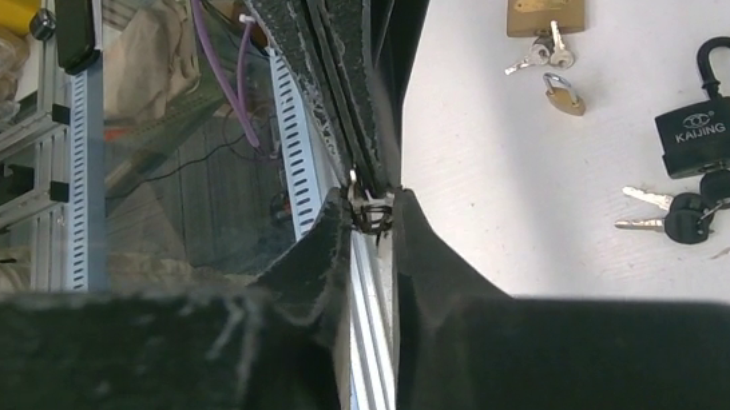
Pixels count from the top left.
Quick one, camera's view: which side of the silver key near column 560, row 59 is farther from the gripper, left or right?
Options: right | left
right
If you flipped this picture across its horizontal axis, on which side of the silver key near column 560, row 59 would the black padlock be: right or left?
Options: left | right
right
